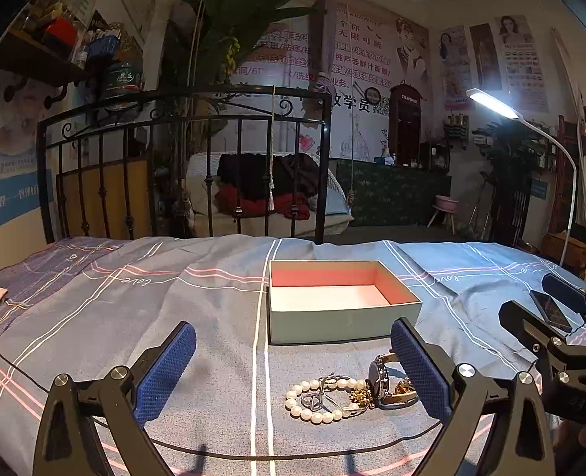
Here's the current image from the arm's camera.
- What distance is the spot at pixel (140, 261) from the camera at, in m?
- I'd say 0.437m.
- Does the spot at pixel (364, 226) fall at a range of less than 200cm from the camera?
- nope
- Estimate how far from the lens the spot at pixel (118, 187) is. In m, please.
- The camera is 0.740m from the spot at pixel (118, 187).
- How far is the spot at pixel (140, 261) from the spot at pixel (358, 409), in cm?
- Somewhere around 47.6cm.
